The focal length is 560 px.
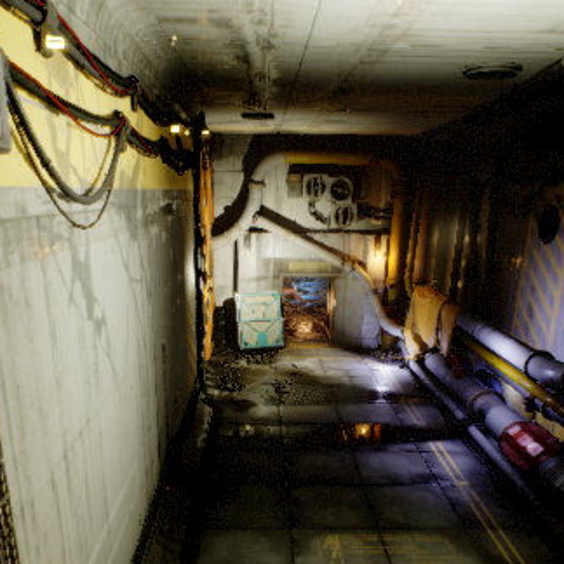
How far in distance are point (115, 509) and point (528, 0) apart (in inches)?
263

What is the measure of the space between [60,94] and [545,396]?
969 centimetres

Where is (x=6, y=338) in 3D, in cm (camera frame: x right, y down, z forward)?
(-174, 37, 345)

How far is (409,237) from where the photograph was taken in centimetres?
2029

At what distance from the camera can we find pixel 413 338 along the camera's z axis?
18.0m

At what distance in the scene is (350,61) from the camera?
880cm

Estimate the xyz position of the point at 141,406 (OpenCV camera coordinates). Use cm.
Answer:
(-192, 172, 736)

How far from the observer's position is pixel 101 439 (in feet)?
17.8

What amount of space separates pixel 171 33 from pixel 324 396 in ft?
33.8

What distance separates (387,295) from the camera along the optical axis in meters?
20.0

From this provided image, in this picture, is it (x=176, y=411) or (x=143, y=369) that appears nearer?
(x=143, y=369)

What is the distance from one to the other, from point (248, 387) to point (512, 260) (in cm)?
788

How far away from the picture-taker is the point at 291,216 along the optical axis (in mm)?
20048

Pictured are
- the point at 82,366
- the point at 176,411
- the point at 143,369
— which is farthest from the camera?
the point at 176,411

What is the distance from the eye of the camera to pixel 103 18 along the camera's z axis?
19.4 ft

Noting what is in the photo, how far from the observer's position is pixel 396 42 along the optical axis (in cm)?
770

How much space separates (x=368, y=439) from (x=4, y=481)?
10.3 metres

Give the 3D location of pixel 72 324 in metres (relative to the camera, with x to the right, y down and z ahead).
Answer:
(-1.79, 0.39, 4.71)

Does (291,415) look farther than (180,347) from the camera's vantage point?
Yes

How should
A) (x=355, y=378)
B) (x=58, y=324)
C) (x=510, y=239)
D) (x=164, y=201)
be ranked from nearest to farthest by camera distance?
1. (x=58, y=324)
2. (x=164, y=201)
3. (x=510, y=239)
4. (x=355, y=378)

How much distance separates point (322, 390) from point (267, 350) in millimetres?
4347

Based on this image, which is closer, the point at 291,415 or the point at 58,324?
the point at 58,324

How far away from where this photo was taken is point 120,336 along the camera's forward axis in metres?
6.35
